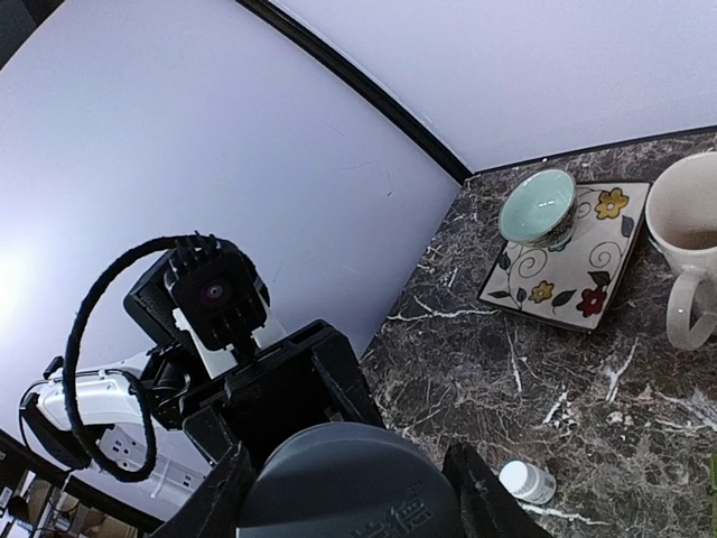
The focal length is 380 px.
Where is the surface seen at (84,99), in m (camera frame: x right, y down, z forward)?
(-0.493, -0.319, 0.553)

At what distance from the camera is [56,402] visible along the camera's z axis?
1.040ft

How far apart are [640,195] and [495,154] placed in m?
0.388

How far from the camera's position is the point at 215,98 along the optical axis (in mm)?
650

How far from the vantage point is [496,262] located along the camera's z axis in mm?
530

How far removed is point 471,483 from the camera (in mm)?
73

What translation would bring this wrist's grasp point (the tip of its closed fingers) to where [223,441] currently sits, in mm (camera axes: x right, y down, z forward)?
(-58, 27, 67)

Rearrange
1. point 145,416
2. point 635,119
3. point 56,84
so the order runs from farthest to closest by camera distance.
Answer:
point 56,84 > point 635,119 > point 145,416

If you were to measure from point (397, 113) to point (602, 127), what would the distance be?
16.66 inches

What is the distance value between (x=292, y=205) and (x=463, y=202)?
338mm

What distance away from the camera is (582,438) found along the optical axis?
0.291 metres

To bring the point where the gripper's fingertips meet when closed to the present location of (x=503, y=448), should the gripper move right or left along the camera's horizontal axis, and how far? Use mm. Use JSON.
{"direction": "right", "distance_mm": 166}

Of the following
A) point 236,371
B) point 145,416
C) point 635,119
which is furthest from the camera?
point 635,119

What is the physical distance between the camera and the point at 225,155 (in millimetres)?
664

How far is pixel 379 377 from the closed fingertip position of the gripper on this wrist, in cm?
55.5

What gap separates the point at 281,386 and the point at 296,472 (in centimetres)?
12.4

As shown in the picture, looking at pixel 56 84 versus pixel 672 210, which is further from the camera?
pixel 56 84

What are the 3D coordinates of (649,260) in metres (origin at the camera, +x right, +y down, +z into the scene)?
(0.327, -0.010, 0.329)

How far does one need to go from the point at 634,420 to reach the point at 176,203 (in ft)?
2.367

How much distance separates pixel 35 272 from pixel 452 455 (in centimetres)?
74.1

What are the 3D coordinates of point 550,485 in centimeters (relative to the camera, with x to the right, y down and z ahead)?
(18.2, 19.4, 27.5)

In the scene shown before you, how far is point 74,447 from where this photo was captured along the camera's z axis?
34.7 centimetres

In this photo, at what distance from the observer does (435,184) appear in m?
0.829

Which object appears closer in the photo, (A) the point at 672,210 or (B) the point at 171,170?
(A) the point at 672,210

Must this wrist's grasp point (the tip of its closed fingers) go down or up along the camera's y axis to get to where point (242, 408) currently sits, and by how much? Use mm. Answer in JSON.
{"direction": "down", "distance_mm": 21}

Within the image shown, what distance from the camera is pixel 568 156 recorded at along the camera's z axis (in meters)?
0.534

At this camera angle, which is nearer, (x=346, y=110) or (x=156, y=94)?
(x=156, y=94)
